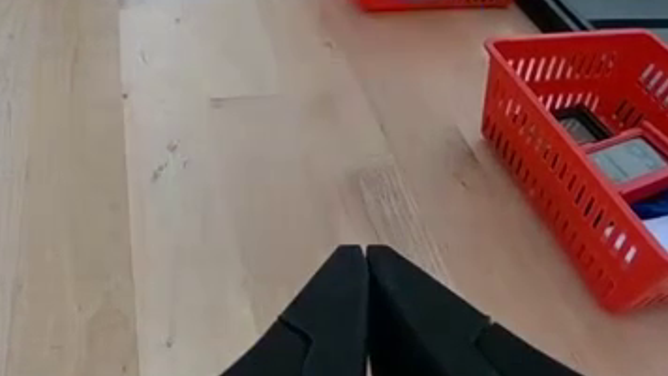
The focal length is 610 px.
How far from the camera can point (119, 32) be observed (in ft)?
1.239

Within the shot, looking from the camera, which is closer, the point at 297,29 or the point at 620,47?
the point at 620,47

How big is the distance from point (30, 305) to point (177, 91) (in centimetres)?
15.1

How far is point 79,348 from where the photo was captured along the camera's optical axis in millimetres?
233

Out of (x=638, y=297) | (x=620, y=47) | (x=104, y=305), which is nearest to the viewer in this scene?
(x=104, y=305)

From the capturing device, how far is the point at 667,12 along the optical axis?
2.346m

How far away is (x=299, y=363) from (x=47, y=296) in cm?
21.5

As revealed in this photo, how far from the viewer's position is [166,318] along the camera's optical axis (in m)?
0.248

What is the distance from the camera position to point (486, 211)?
1.055 ft

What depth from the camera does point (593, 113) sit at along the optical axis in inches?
14.49

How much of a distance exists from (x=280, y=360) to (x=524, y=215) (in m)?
0.279

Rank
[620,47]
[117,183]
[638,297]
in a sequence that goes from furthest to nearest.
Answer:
[620,47], [117,183], [638,297]

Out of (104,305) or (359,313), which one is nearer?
(359,313)

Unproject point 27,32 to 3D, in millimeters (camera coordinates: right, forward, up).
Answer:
(-190, 363, 96)

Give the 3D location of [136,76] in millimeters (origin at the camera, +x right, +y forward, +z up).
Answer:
(-117, 351, 66)

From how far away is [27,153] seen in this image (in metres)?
0.296

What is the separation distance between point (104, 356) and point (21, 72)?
19.0 cm

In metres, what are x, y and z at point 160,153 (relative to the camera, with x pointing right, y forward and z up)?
(-0.090, 0.310, 0.018)

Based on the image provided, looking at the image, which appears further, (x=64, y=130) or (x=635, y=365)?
(x=64, y=130)

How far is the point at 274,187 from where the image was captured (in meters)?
0.308

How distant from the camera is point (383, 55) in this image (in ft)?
1.324

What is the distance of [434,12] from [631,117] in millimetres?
161

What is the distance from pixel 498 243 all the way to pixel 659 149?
0.334ft
